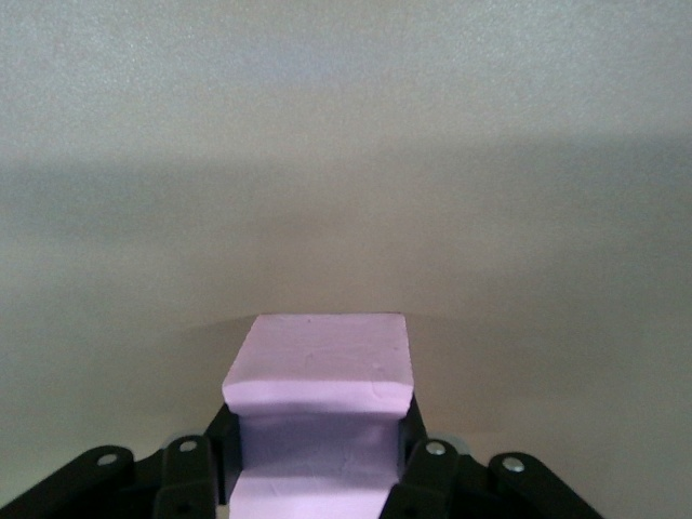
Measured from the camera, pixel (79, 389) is 0.201m away.
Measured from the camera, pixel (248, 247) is 0.175m away.
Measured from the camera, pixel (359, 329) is 0.170m away.
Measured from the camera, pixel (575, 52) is 0.147m away.
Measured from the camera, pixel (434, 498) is 0.087m away.
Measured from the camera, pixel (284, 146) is 0.160m away.
